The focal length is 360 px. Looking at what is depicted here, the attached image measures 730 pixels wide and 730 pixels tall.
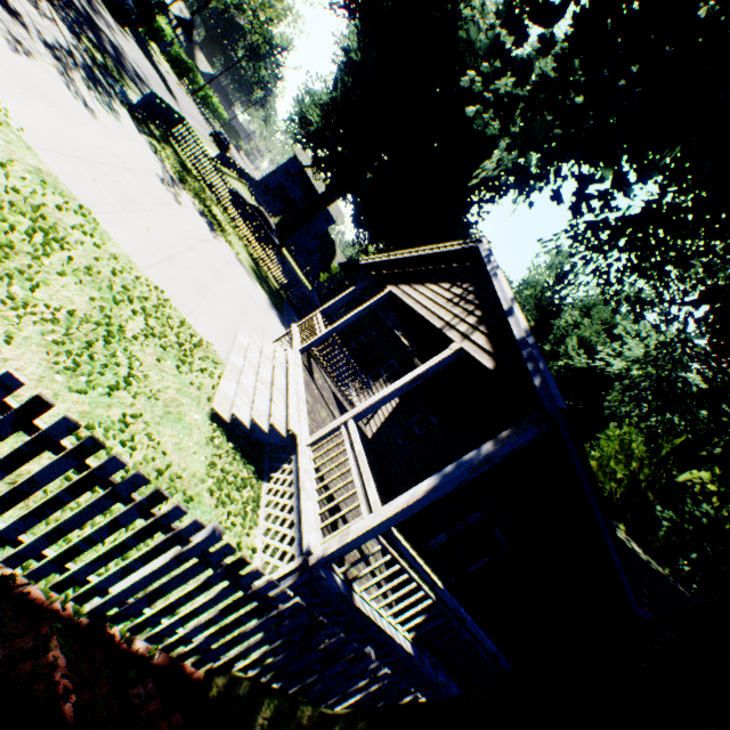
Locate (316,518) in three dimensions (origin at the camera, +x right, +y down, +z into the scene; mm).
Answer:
(-703, 2225, 5293)

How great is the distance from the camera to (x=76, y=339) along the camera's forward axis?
4.67 m

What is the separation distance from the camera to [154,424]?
16.7 ft

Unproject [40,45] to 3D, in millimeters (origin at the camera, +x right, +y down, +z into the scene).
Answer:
(-8578, -8457, 9648)

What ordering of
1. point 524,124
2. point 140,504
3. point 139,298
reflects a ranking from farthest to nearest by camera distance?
point 139,298, point 524,124, point 140,504

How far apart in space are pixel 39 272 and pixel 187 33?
79913 millimetres

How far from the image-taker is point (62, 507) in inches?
101

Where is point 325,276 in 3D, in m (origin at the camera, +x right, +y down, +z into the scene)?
(-5.41, -12.15, 50.16)

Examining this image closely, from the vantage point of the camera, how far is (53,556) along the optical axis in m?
2.71

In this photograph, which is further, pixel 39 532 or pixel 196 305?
pixel 196 305

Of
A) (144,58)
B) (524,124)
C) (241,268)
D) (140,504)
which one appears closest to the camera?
(140,504)

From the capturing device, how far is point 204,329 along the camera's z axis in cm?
862

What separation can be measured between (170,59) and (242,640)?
6853 centimetres

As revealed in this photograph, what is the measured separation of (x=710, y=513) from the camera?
13.2 meters

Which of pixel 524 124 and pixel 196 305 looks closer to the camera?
pixel 524 124

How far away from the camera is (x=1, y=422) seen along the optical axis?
2.25 metres

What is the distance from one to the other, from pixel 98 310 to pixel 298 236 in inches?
2050

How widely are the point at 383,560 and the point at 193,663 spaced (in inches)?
96.2

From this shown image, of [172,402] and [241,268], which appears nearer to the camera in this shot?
[172,402]

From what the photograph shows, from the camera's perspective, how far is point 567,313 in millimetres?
44250

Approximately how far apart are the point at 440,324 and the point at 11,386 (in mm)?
6785

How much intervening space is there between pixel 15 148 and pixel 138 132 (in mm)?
9858

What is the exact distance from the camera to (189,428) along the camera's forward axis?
19.0ft
